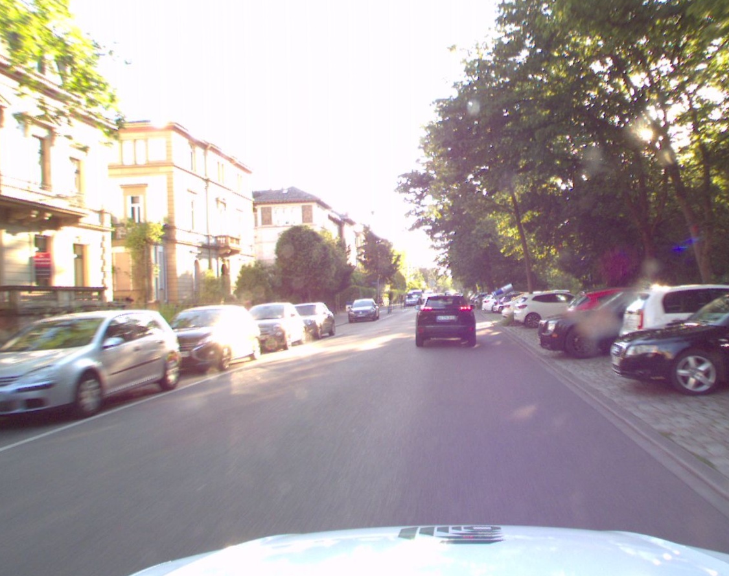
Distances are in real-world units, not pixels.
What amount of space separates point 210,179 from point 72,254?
16.9 meters

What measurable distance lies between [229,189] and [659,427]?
46589 millimetres

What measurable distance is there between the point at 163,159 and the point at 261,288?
10.3 meters

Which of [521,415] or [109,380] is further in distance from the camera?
[109,380]

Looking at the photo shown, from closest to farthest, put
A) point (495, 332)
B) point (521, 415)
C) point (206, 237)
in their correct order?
point (521, 415), point (495, 332), point (206, 237)

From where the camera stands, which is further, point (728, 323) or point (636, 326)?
point (636, 326)

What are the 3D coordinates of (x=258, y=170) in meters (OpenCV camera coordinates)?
(-8.76, -10.14, 56.19)

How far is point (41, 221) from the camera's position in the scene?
26961 millimetres

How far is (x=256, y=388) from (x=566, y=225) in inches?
782

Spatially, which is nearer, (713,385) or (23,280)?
(713,385)

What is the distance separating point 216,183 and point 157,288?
1086cm

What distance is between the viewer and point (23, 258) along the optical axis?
25.8m

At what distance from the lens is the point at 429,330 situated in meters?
17.3

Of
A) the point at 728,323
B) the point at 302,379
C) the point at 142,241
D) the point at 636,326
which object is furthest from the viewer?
the point at 142,241

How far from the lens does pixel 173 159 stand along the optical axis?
41.0 metres

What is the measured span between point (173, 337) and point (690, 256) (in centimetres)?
2023

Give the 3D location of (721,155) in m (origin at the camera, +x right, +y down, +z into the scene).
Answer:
(9.96, -3.65, 16.33)

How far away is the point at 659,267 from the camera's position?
23557 mm

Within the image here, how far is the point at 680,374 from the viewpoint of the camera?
8220mm

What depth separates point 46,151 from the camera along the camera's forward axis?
27.5 m

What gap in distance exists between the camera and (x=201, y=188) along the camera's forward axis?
4536 centimetres

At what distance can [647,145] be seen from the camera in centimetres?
1925

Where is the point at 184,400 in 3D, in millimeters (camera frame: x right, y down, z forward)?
(-2498, 1587, 9386)
